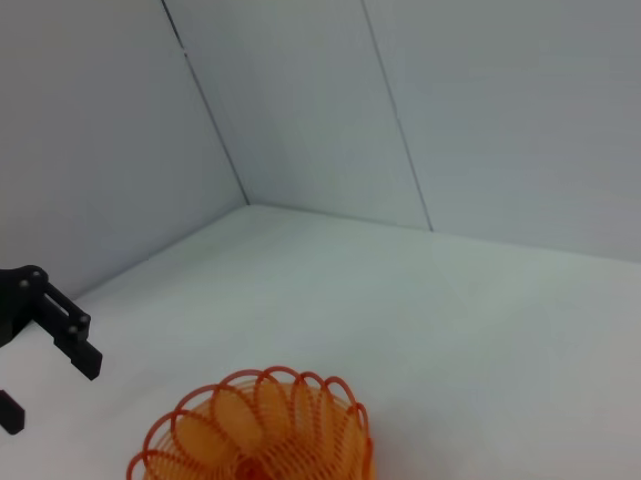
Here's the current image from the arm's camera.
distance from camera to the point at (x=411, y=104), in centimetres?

60.9cm

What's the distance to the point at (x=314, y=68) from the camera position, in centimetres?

70.0cm

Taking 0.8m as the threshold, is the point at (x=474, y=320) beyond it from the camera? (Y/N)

N

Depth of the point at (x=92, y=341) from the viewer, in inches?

29.1in

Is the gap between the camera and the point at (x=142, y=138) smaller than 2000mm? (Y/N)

Y

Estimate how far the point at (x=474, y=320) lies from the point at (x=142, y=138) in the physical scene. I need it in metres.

0.566m

